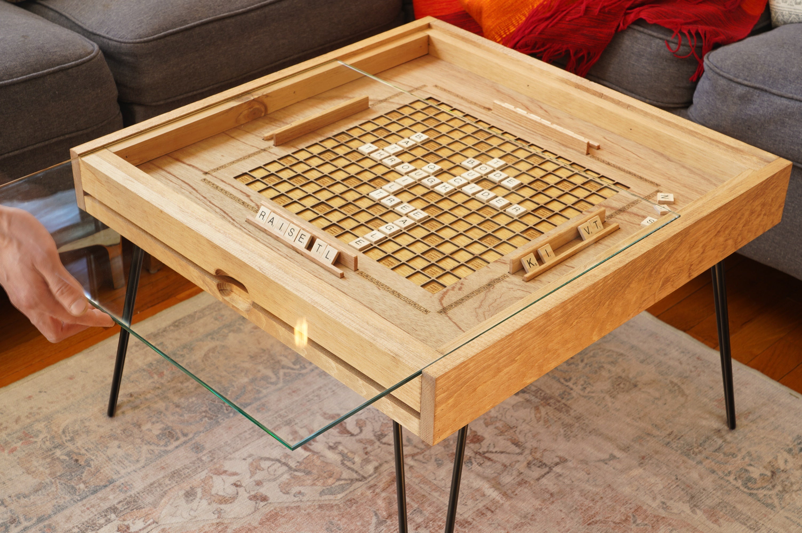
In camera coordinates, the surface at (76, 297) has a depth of 1.40m.
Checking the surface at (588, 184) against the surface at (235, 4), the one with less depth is the surface at (588, 184).
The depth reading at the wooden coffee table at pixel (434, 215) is 1.51m.
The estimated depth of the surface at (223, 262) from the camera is 1.43m.
